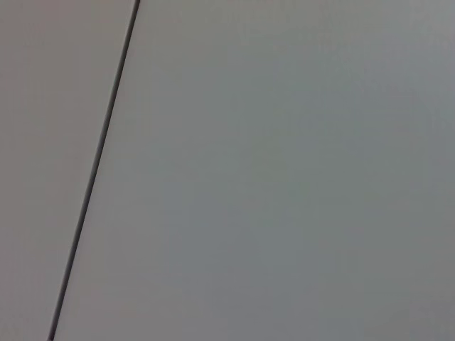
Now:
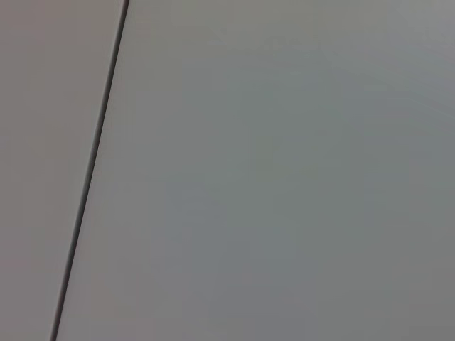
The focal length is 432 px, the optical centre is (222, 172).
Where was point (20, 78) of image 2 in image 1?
[35, 66]
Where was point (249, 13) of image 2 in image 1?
[255, 12]
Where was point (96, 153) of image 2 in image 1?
[105, 139]
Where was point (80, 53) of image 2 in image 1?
[93, 44]
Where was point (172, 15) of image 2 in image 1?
[182, 11]
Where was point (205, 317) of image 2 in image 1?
[202, 296]
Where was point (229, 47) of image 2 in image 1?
[234, 44]
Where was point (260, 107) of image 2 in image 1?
[262, 101]
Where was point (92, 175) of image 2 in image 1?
[100, 159]
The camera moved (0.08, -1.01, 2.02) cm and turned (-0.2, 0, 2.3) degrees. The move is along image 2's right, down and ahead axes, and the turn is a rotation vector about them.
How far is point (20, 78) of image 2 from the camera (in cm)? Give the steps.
Match in image 1: (35, 66)
Lens distortion: small
Corrected for the turn = (35, 66) rotated by (0.2, 0, -2.3) degrees = (31, 72)
Shift in x = 31 - 20 = 11 px
Pixels from centre = 31 - 222 = -191 px
Depth = (focal length * move right - pixels from centre * move ahead) / shift = (432 * 0.08 - (-191) * 2.02) / 11 = (34.56 - (-385.82)) / 11 = 420.38 / 11 = 38.2 cm
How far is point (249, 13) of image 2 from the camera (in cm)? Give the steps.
Match in image 1: (255, 12)
Lens distortion: small
Corrected for the turn = (255, 12) rotated by (0.2, 0, -2.3) degrees = (249, 9)
Shift in y = 9 - 13 = -4 px, too small to triangulate
Depth: about 35.5 cm
